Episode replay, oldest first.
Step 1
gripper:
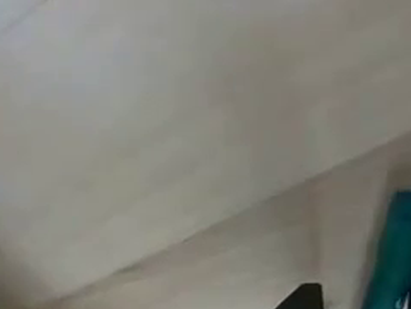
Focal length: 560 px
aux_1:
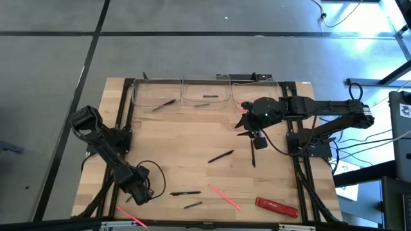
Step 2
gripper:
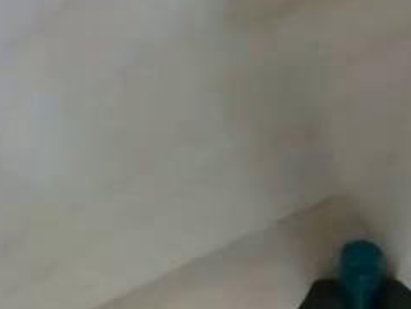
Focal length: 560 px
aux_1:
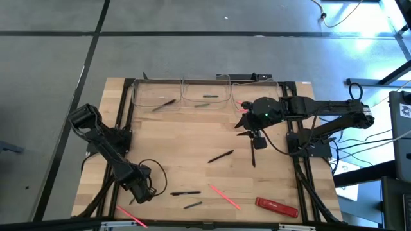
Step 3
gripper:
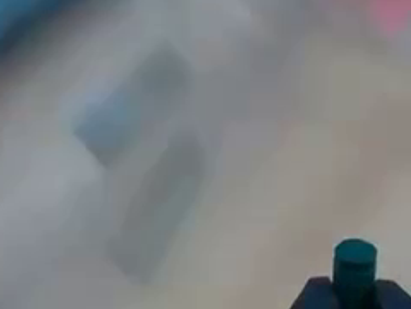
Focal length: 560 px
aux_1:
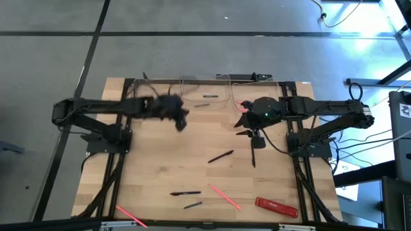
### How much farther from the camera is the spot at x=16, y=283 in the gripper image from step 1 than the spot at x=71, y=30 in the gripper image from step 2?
3.8 cm

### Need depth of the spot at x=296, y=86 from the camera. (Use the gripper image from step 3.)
approximately 36.8 cm

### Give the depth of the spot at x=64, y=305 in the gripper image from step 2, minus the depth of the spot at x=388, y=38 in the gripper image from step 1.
3.8 cm

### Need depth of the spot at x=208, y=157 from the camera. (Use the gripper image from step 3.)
approximately 34.1 cm

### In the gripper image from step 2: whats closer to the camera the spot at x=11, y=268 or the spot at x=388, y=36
the spot at x=388, y=36

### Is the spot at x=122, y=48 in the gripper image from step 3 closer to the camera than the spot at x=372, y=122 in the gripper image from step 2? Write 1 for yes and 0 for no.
0

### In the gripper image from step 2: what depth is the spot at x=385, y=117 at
approximately 9.2 cm

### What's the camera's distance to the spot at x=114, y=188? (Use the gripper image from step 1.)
approximately 11.3 cm

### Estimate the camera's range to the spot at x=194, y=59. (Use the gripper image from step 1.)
approximately 9.5 cm

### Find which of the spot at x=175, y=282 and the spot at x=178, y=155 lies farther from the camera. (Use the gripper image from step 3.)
the spot at x=178, y=155

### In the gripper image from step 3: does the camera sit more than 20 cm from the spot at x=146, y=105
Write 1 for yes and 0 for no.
1

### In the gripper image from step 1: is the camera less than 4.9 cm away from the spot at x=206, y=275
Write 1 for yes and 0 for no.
0

